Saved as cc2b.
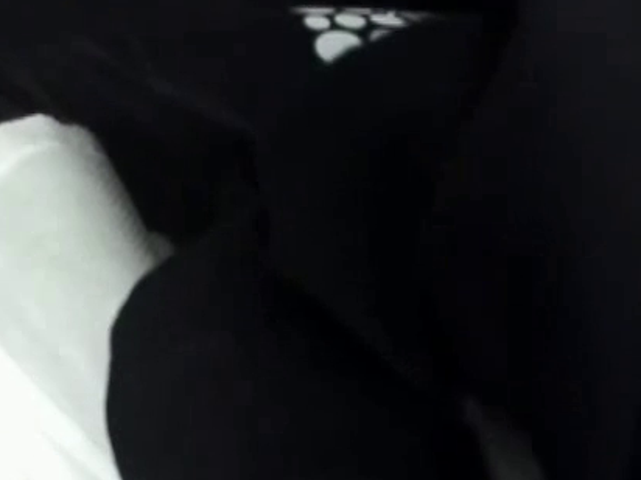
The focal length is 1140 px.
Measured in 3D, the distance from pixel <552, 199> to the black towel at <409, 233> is 2.4 cm.
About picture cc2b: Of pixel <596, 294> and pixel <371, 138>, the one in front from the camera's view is pixel <596, 294>.
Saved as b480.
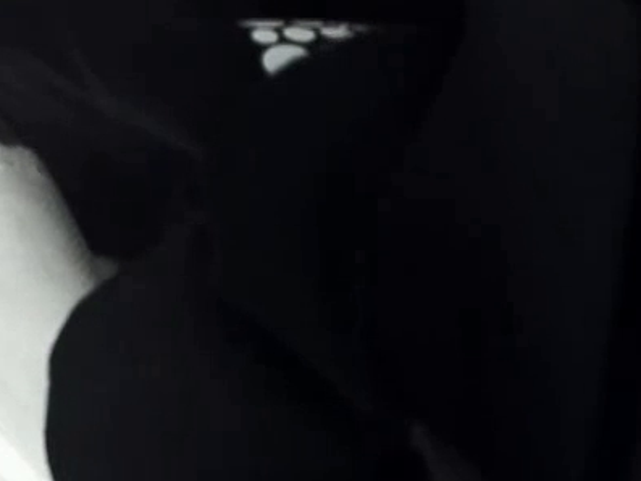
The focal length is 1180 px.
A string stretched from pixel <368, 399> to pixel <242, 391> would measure 1.8 cm.
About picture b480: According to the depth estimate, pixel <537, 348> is 15.2 cm from the camera.
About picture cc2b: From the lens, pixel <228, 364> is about 16.3 cm away.
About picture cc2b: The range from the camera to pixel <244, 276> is 17.1 cm.
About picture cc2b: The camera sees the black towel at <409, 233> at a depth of 16.7 cm.
